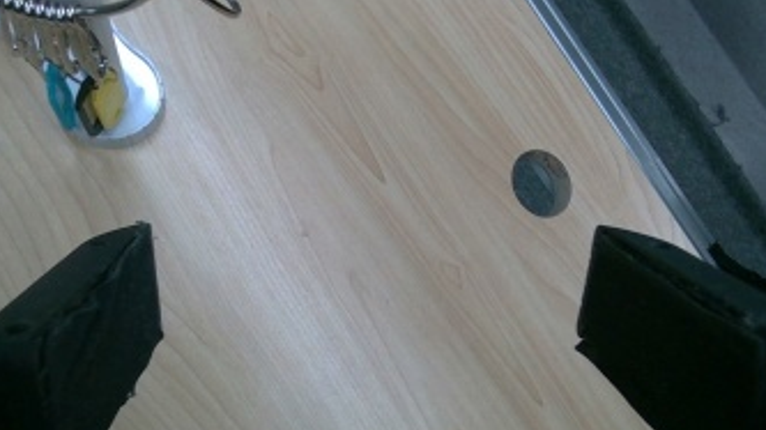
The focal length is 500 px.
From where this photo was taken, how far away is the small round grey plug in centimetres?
35.7 centimetres.
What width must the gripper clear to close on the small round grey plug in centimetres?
5.0 centimetres.
